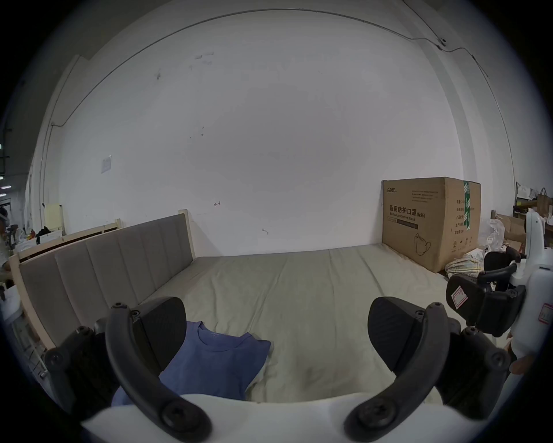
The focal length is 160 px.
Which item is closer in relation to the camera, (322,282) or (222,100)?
(322,282)

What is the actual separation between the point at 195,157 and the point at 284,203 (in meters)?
0.74

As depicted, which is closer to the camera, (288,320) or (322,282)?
(288,320)

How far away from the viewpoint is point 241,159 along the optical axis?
3.511ft

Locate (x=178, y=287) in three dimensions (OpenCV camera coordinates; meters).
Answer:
(-0.516, 0.340, 0.716)

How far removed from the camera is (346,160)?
1065 mm

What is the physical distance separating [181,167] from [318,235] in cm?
115.8

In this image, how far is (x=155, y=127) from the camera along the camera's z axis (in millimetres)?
993

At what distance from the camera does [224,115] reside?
3.302 ft

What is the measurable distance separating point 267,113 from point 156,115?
991mm

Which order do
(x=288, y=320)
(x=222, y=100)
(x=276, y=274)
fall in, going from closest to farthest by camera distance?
(x=288, y=320)
(x=276, y=274)
(x=222, y=100)

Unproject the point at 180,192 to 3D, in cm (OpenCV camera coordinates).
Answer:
(-73.7, -22.5, 110.1)

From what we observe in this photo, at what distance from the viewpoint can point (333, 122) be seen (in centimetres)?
101.3

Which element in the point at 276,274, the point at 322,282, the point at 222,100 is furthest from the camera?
the point at 222,100

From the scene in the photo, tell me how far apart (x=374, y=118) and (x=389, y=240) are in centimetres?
97.6

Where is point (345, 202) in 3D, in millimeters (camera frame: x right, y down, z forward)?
(501, -143, 1120)

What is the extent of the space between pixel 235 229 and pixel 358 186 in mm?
956

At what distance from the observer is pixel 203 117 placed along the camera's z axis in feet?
3.30

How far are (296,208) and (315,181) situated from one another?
228 millimetres

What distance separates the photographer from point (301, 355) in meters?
0.34

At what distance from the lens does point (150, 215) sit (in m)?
1.12

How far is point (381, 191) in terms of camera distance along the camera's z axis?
1.10 meters

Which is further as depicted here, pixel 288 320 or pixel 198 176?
pixel 198 176
